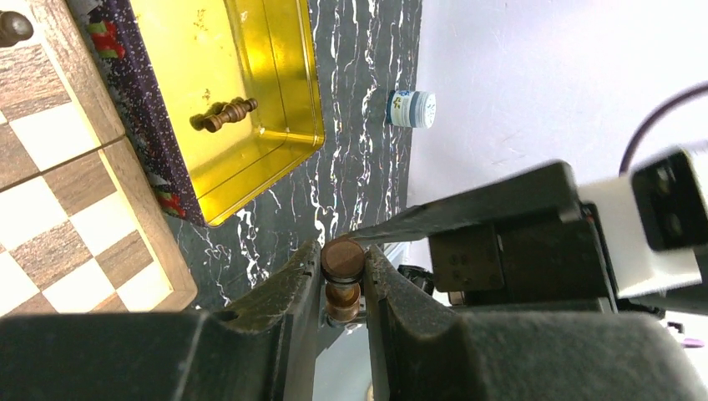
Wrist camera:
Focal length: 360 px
**Question:** between point (116, 296) and point (360, 236) which is further from camera
**Answer:** It would be point (116, 296).

**Question:** Point (120, 198) — depth? (Unit: centimeters) Roughly is fine.
**Answer:** The depth is 23 cm.

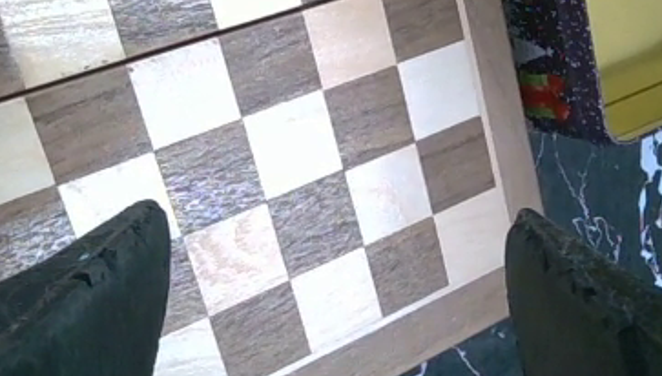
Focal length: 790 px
**Question:** between point (394, 261) and point (33, 203) which is further from camera
**Answer:** It would be point (394, 261).

**Question:** Point (265, 280) — depth? (Unit: centimeters) Roughly is fine.
**Answer:** The depth is 27 cm.

